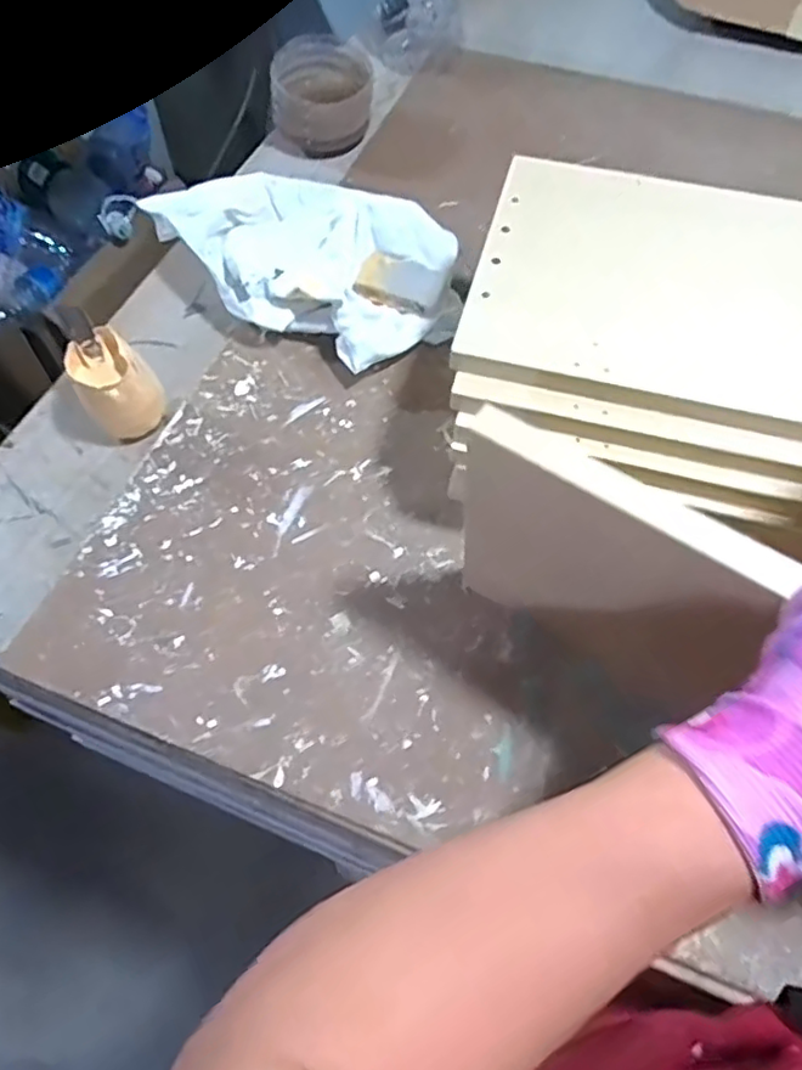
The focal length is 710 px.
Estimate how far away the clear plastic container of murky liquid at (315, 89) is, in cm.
74.2
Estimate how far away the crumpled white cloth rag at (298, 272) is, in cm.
62.9
